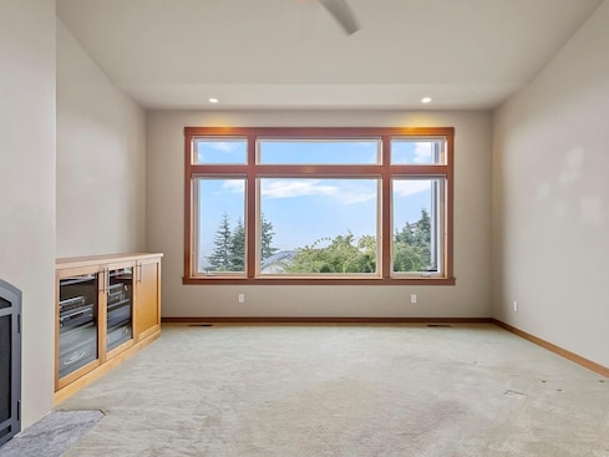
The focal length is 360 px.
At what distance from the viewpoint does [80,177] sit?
3677mm

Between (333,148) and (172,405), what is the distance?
12.6ft

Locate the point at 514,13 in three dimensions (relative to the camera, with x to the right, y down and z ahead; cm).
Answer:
(188, -192, 326)

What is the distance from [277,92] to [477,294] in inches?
151

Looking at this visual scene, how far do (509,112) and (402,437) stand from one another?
4.30 meters

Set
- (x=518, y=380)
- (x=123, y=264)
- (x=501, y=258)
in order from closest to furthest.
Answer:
(x=518, y=380)
(x=123, y=264)
(x=501, y=258)

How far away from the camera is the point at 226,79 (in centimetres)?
420

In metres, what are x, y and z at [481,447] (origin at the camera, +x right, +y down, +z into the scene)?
(0.98, 1.21, 1.97)

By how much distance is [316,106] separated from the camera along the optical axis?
5010 millimetres

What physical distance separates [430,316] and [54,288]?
438 cm

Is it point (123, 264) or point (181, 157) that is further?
point (181, 157)

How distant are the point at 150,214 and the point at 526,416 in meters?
4.83

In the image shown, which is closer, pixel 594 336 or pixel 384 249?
pixel 594 336

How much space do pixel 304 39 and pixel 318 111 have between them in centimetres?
161

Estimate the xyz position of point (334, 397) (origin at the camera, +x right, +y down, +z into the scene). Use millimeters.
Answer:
(221, 1238, 2627)

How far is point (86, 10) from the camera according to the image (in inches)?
128

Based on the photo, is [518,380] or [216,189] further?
[216,189]

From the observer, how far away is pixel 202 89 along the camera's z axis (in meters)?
4.44

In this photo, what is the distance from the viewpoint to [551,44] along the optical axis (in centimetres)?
362

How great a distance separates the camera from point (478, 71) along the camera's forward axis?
4.04 meters

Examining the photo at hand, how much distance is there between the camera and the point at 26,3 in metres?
2.28

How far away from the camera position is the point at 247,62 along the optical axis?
3.93 m

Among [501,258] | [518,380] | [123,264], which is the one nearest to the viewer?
[518,380]
